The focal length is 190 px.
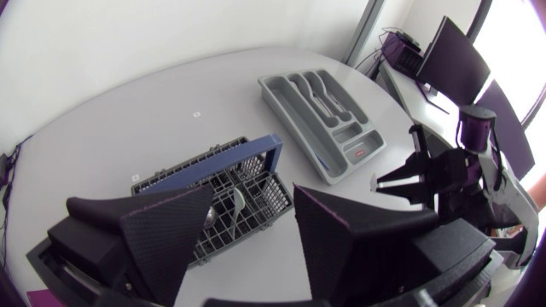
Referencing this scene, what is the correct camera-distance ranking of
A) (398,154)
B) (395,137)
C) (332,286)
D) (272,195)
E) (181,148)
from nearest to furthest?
(332,286) → (272,195) → (181,148) → (398,154) → (395,137)

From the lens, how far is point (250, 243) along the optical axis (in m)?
0.338

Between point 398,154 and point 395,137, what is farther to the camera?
point 395,137

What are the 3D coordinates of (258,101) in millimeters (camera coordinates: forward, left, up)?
(572, 21, 114)

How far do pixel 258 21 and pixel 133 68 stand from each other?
0.514 m

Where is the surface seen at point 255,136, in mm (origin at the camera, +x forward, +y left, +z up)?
(493, 24, 8)

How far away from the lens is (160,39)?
0.511 meters

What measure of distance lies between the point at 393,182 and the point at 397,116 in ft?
1.193

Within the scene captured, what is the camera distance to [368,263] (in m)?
0.039

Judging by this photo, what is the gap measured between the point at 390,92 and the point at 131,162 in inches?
53.21

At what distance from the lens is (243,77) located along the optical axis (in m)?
0.632

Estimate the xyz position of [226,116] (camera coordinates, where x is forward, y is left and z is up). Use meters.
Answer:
(0.516, 0.105, 0.062)

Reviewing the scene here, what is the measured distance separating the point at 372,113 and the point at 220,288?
28.69 inches

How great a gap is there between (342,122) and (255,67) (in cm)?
37.0

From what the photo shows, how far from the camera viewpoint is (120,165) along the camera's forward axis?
0.367m

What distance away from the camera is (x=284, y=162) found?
462 millimetres

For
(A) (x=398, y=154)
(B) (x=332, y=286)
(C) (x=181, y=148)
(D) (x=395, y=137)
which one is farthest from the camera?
(D) (x=395, y=137)

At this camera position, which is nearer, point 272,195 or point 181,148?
point 272,195

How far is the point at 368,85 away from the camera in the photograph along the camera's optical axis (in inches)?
30.97

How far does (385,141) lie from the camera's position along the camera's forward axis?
1.916 ft

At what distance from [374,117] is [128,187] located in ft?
2.627

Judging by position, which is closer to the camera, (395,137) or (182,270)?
(182,270)

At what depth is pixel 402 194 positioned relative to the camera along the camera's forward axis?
0.208 metres
